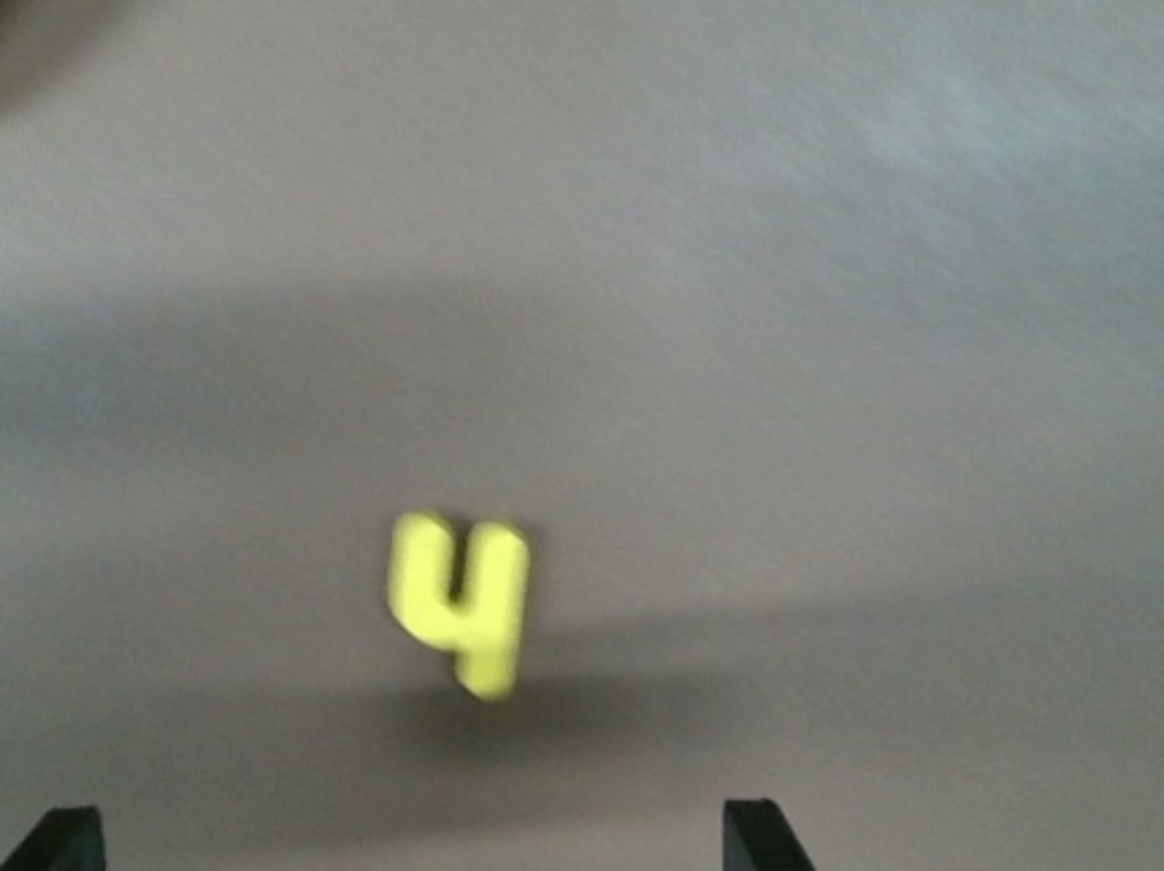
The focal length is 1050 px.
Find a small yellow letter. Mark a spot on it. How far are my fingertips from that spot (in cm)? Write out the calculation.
Where the fingertips would meet: at (416, 818), depth ≈ 16.4 cm
Small yellow letter: at (475, 628), depth ≈ 19.9 cm
Ahead = object depth − fingertip depth = 19.9 − 16.4 = 3.5 cm
Right of the fingertips ≈ 0.9 cm
Down from the fingertips ≈ -2.3 cm
Distance = √(ahead² + right² + down²) = √(3.5² + 0.9² + (-2.3)²) = 4.3 cm
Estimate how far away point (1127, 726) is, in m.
0.205
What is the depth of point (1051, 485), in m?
0.198
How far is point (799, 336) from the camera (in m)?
0.195
